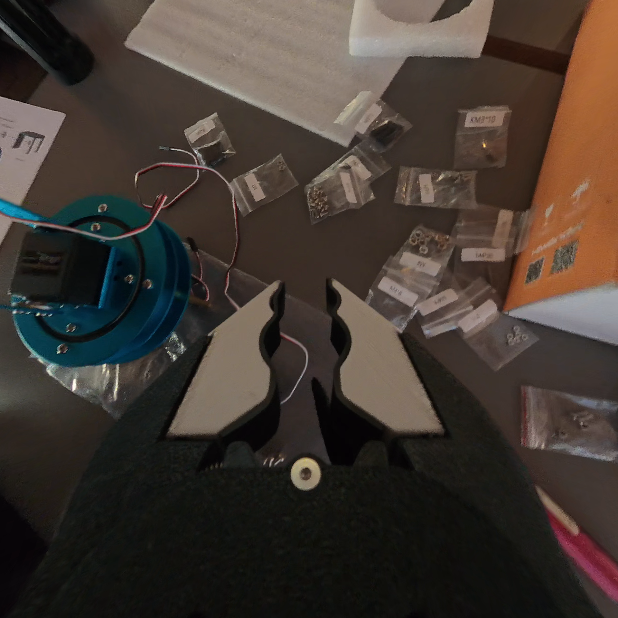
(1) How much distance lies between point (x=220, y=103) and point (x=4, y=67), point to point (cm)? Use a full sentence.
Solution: Between point (x=220, y=103) and point (x=4, y=67), the distance is 33.0 centimeters.
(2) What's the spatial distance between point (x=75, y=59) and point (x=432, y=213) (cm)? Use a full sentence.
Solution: In the real scene, point (x=75, y=59) and point (x=432, y=213) are separated by 44.0 centimeters, point to point.
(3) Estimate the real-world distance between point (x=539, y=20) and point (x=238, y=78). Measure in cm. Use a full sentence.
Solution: The 3D distance between point (x=539, y=20) and point (x=238, y=78) comes to 28.6 centimeters.
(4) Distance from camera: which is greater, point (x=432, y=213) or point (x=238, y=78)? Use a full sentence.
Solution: Of the pair point (x=432, y=213) and point (x=238, y=78), the one farther out is point (x=238, y=78).
